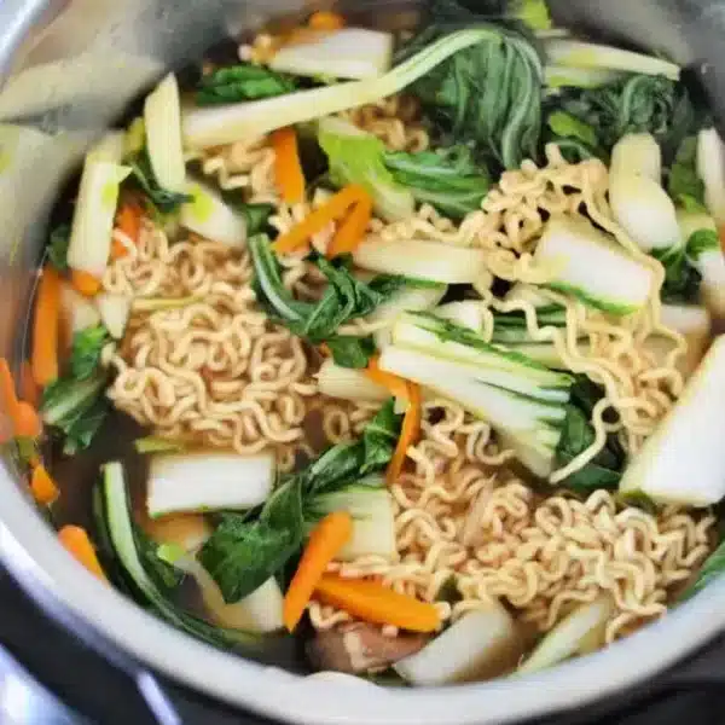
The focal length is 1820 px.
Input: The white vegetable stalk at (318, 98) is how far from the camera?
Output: 22.9 inches
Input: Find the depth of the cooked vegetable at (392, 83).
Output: 23.0 inches
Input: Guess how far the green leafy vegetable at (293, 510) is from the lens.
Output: 20.8 inches
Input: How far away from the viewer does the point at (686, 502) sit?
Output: 20.9 inches
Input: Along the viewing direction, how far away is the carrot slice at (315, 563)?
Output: 20.6 inches
